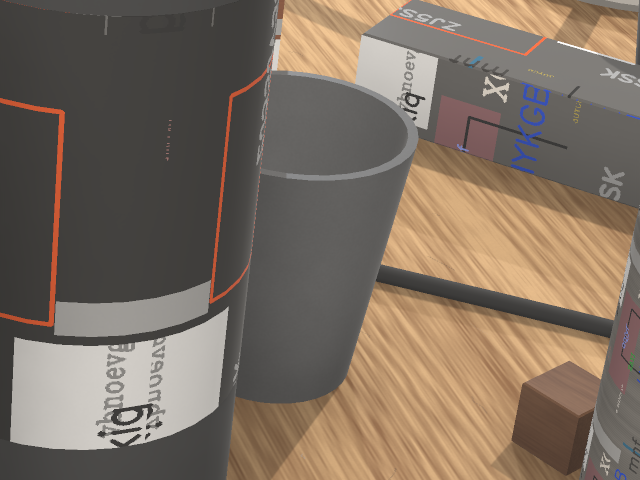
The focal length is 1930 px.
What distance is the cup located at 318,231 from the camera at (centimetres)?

53.2 centimeters.

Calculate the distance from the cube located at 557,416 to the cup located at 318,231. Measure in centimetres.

It comes to 8.8 centimeters.

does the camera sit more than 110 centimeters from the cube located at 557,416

no

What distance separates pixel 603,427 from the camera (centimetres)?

Pixel 603,427 sits about 50.1 centimeters away.

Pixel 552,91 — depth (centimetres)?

Roughly 70.1 centimeters.

